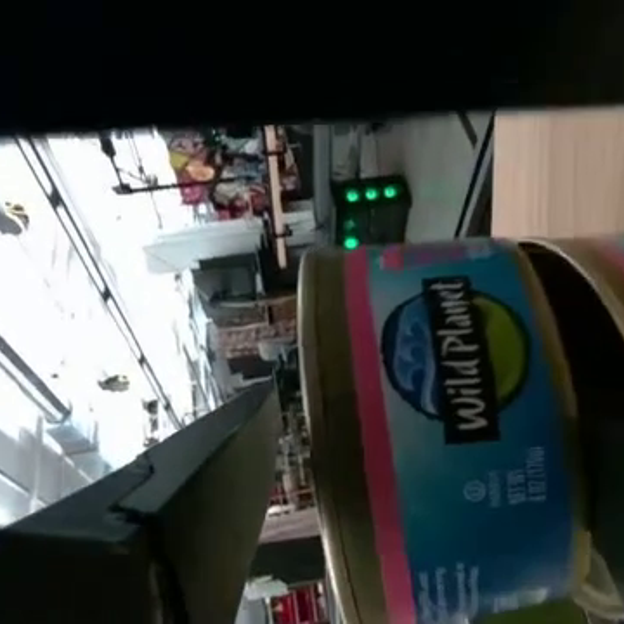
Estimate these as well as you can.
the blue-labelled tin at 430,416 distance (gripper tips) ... 13 mm
